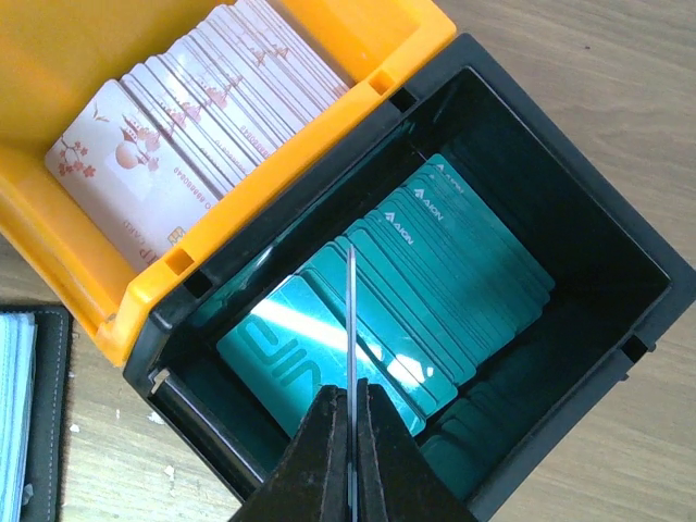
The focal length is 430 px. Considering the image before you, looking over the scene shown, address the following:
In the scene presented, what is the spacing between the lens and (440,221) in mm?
198

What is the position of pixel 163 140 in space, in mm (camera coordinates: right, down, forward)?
(-85, -55, 193)

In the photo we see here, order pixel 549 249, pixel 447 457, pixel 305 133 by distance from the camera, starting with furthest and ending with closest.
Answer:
pixel 549 249 > pixel 447 457 > pixel 305 133

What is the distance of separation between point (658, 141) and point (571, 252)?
11.3 cm

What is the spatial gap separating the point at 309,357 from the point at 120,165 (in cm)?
12.3

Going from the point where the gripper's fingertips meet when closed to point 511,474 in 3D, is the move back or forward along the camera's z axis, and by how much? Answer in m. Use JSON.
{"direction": "forward", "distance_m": 0.038}

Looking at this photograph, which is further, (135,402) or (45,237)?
(135,402)

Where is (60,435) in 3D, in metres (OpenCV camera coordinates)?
(-0.137, 0.082, 0.199)

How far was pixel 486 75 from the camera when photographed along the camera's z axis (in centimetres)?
14.4

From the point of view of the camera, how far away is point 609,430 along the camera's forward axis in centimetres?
21.4

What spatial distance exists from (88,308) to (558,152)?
18.6 cm

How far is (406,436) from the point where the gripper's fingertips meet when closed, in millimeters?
29

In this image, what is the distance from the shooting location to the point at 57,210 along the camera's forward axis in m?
0.179

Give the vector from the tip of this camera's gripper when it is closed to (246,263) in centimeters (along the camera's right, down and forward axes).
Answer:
(-3.3, -3.3, 3.7)

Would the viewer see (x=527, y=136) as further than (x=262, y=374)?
No

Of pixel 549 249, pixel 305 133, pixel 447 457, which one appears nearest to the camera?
pixel 305 133

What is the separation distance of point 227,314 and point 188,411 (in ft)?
0.132

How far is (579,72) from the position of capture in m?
0.231

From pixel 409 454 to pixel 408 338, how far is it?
5.07 inches

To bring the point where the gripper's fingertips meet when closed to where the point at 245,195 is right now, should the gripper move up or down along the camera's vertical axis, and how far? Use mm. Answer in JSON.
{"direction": "up", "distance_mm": 54}

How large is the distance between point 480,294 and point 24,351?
0.209 metres

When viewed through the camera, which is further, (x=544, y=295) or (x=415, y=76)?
(x=544, y=295)

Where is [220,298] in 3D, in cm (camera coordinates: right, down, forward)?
(-4.4, 1.2, 14.4)

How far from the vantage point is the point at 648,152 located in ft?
0.750

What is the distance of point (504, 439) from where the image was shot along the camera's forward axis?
144mm

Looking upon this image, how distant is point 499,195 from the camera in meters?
0.188

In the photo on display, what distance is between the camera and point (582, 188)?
0.472ft
